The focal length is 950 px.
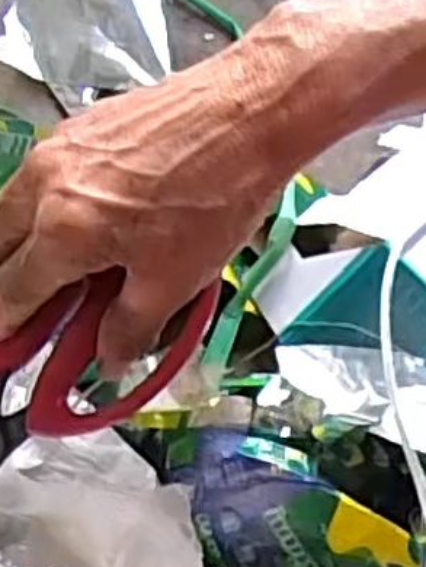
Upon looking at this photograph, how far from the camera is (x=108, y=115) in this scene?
0.321 meters

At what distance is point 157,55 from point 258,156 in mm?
286

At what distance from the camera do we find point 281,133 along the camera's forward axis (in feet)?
0.989

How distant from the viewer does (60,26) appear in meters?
0.562

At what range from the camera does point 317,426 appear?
0.421m

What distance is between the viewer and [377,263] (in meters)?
0.459

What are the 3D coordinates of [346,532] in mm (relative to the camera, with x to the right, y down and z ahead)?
(54, 102, 392)

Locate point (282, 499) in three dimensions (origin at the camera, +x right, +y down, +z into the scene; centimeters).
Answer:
(2.9, 9.1, 40.3)

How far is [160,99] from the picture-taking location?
314 mm

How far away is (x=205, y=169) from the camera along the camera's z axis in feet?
0.992

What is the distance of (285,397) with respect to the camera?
440mm

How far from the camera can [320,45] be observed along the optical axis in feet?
0.980

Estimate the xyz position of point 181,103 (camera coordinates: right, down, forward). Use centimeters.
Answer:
(-1.1, -5.8, 30.8)
